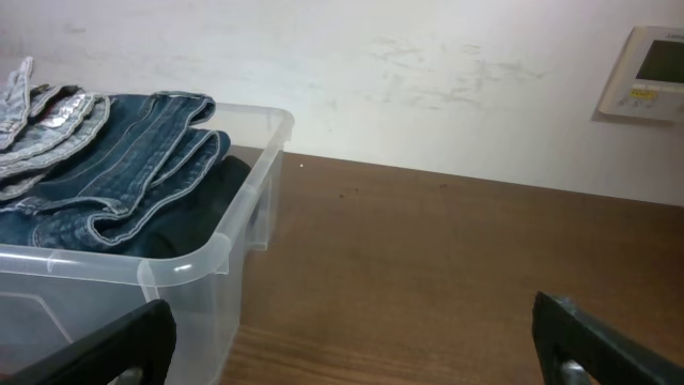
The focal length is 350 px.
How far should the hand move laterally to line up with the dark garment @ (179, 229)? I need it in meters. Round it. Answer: 0.12 m left.
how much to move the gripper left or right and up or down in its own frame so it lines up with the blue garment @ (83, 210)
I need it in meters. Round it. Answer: Move the gripper 0.16 m left and 0.03 m down.
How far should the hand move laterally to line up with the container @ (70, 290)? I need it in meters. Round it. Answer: 0.14 m left.
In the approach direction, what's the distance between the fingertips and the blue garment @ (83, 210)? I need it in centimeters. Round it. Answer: Something like 12 cm.
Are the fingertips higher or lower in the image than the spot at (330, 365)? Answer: The fingertips are higher in the image.
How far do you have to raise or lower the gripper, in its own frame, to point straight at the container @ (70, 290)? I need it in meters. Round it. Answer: The up/down offset of the container @ (70, 290) from the tool axis, in gripper coordinates, is 0.05 m down.
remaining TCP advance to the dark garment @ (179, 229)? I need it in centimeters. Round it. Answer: 14 cm or so.
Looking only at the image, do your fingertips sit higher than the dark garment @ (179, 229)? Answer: No.
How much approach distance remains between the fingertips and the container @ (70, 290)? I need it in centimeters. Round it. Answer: The container @ (70, 290): 7 cm.
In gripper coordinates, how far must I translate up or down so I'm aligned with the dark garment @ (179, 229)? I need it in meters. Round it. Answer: It's 0.06 m down in the gripper's frame.
